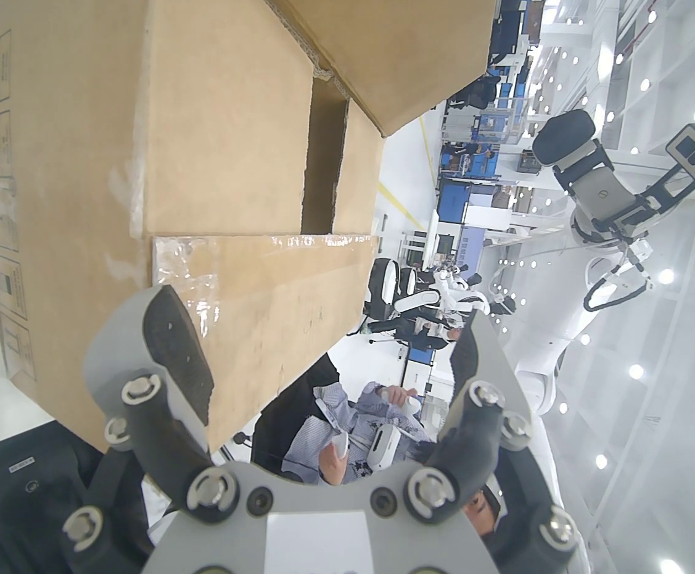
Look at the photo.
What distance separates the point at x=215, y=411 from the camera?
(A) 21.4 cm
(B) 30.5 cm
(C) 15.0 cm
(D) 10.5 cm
(C) 15.0 cm
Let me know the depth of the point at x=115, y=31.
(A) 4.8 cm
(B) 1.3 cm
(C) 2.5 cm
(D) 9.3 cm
(D) 9.3 cm
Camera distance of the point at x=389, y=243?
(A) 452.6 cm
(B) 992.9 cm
(A) 452.6 cm
